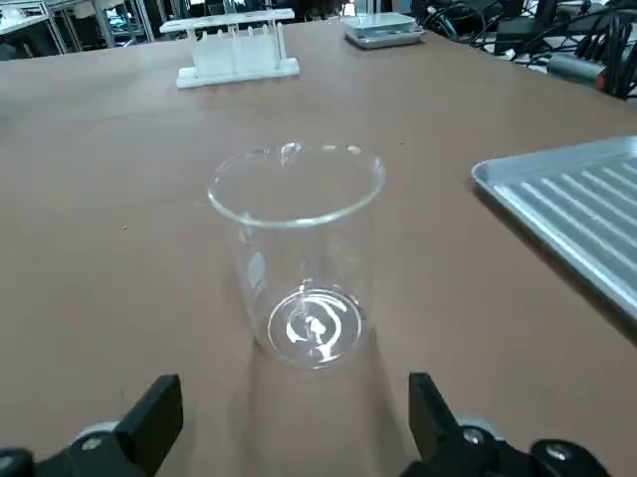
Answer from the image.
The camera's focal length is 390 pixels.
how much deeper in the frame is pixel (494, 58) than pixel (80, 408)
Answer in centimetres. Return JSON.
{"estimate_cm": 49.2}
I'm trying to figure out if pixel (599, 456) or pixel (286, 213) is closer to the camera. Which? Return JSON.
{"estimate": "pixel (599, 456)"}
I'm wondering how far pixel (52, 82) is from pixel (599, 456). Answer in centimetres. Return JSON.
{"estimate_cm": 105.0}
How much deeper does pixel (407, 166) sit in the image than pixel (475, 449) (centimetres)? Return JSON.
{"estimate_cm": 29.2}
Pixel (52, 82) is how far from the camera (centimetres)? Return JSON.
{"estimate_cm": 82.3}
